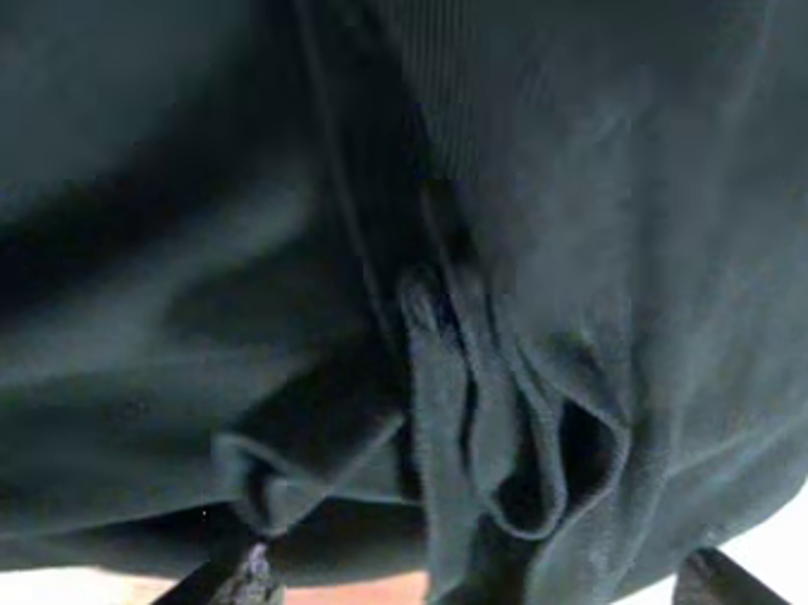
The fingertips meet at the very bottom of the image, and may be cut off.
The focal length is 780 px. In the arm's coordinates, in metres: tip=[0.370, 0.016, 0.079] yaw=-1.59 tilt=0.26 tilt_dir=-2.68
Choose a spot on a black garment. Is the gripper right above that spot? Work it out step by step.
Black garment: at (300, 204)
Where the gripper would land: (426, 244)
Error right in the image ≈ -0.024 m
Error up in the image ≈ 0.007 m
Image right, in the arm's axes = (cos(yaw), sin(yaw)) = (cos(-1.59), sin(-1.59)) = (-0.019, -1.000)
Image up, in the arm's axes = (-sin(yaw), cos(yaw)) = (1.000, -0.019)
Move = error right × image right + error up × image up = -0.024 × (-0.019, -1.000) + 0.007 × (1.000, -0.019) = (0.007, 0.024) m
Target = tip + move = (0.370, 0.016) + (0.007, 0.024) = (0.377, 0.040) m
Distance to move = √(0.007² + 0.024²) = 0.025 m
Lined up (within 0.02 m)? 0.025 ≥ 0.02, so no
